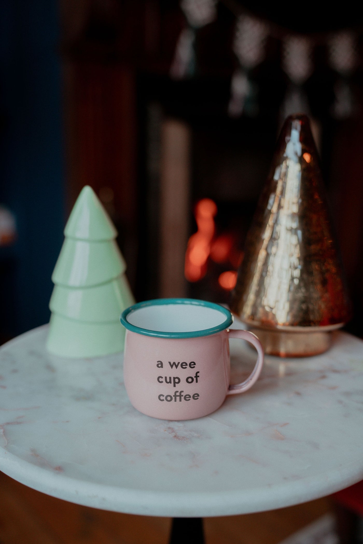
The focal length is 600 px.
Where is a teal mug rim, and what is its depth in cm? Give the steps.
Location: (176, 334)
Endpoints: (119, 317), (233, 319)
Size in pixels = √((233 − 119)² + (319 − 317)²) = 114 px
Physical size ≈ 8.4 cm
Distance = focal length × physical size / size in pixels = 600 × 8.4 / 114 = 44.2 cm
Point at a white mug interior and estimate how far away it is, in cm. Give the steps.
Location: (176, 317)
Endpoints: (126, 317), (225, 317)
Size in pixels = 225 − 126 = 99 px
Physical size ≈ 8.2 cm
Distance = focal length × physical size / size in pixels = 600 × 8.2 / 99 = 49.7 cm
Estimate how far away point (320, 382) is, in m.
0.500
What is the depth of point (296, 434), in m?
0.428
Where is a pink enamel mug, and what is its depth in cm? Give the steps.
Location: (180, 357)
Endpoints: (125, 341), (256, 379)
Size in pixels = √((256 − 125)² + (379 − 341)²) = 136 px
Physical size ≈ 9.9 cm
Distance = focal length × physical size / size in pixels = 600 × 9.9 / 136 = 43.7 cm
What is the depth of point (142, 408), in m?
0.443
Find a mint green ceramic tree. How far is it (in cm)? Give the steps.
Location: (87, 285)
Endpoints: (86, 355), (92, 190)
Size in pixels = √((92 − 86)² + (355 − 190)²) = 165 px
Physical size ≈ 15.1 cm
Distance = focal length × physical size / size in pixels = 600 × 15.1 / 165 = 54.9 cm
